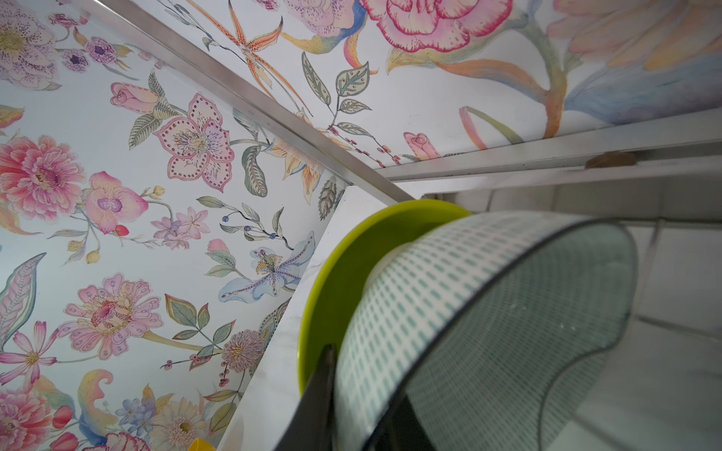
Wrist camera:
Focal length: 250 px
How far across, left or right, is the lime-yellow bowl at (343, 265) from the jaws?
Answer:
Left 0.2 cm.
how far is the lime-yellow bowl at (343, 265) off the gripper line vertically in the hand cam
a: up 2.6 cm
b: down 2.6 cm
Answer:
a
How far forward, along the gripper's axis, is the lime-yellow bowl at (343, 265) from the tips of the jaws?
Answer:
1.8 cm.
